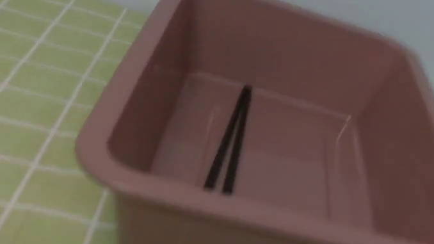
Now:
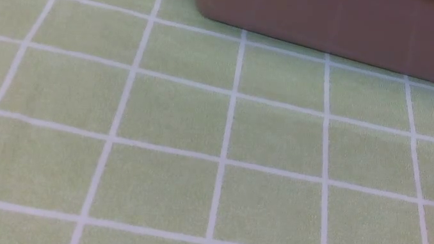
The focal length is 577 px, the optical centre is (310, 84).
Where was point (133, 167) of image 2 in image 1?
out of view
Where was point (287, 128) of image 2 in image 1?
out of view
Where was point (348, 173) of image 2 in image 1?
out of view
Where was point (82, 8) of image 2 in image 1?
out of view
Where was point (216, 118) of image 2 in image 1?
out of view
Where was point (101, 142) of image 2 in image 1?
out of view
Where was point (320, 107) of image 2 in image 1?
out of view
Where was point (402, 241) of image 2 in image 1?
out of view
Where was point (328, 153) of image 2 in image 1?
out of view
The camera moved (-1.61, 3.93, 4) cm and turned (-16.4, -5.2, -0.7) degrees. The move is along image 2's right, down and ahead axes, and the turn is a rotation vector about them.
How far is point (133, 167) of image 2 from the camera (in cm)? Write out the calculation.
In image 1: out of view, so can't triangulate
Depth ≈ 23.2 cm
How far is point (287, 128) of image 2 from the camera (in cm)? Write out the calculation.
In image 1: out of view, so can't triangulate
Depth ≈ 27.2 cm
